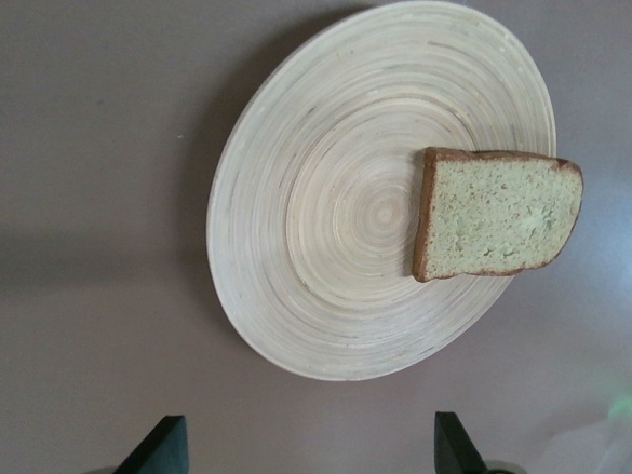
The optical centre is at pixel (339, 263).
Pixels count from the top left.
### Suppose the fingertips of the gripper sit at the origin. Along the camera axes, x right, y down, z forward, where is the bread, in cm?
(14.5, -10.8, 19.0)

